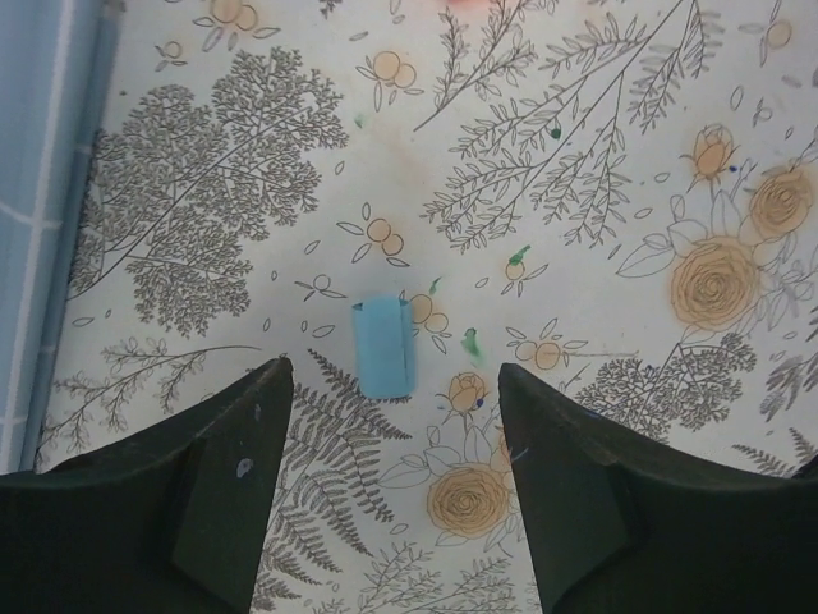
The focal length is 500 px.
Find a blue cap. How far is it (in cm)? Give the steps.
Pixel: (381, 319)
Opposite edges: (380, 297), (389, 398)
Size in the image = sqrt((389 - 380)**2 + (398 - 297)**2) = 101 px
Real size ~ 4.3 cm
Distance = focal length * real size / size in the image = 500 * 4.3 / 101 = 21.3 cm
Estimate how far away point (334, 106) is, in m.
0.187
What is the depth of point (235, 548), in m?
0.100
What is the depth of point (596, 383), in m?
0.224
